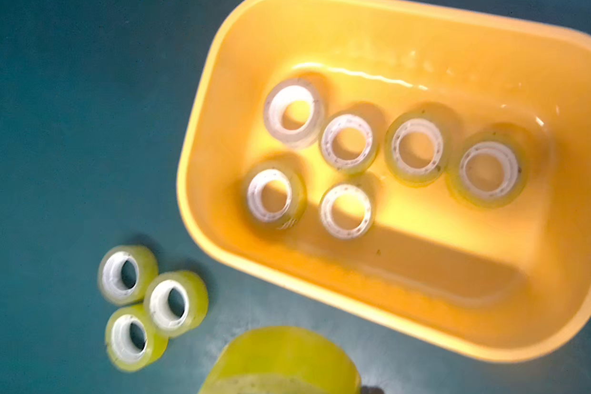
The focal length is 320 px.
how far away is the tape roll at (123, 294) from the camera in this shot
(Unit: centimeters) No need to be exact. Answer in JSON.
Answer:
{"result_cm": 27}
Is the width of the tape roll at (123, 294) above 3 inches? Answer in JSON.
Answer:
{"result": false}
